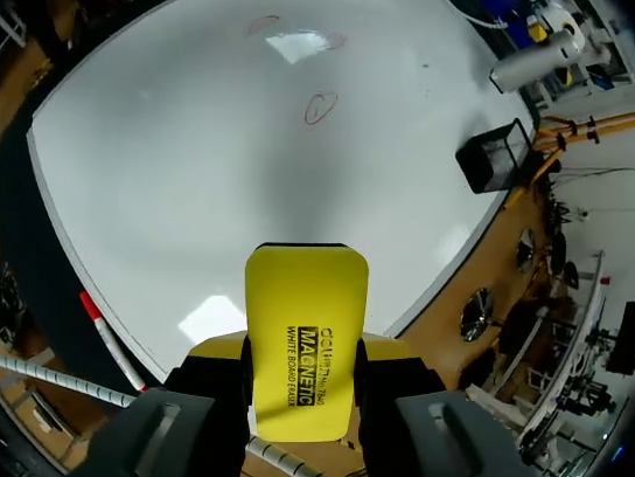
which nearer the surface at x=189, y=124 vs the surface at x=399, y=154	the surface at x=189, y=124
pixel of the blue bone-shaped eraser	not in this picture
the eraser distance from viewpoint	86 millimeters
